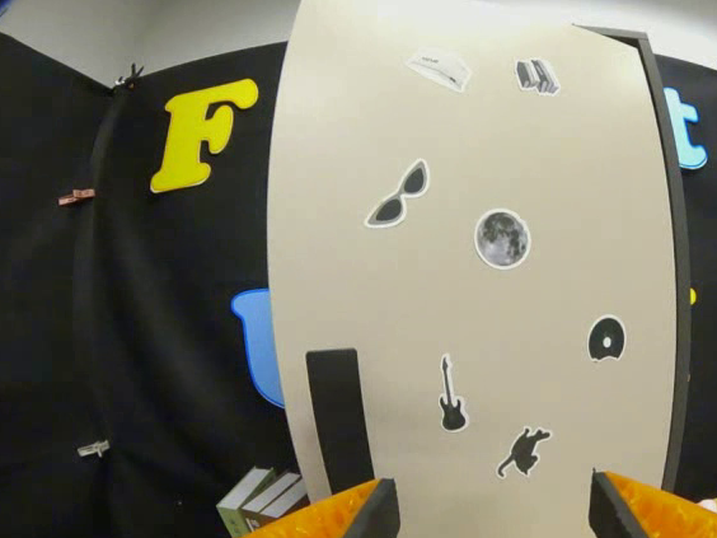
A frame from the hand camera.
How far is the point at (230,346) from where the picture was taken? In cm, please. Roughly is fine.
85 centimeters
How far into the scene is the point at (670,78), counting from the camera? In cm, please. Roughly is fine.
88 centimeters
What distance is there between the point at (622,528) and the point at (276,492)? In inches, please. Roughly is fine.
25 inches
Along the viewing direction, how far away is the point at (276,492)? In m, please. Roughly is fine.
0.57 meters
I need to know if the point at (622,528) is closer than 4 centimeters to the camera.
no
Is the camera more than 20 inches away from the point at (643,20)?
yes
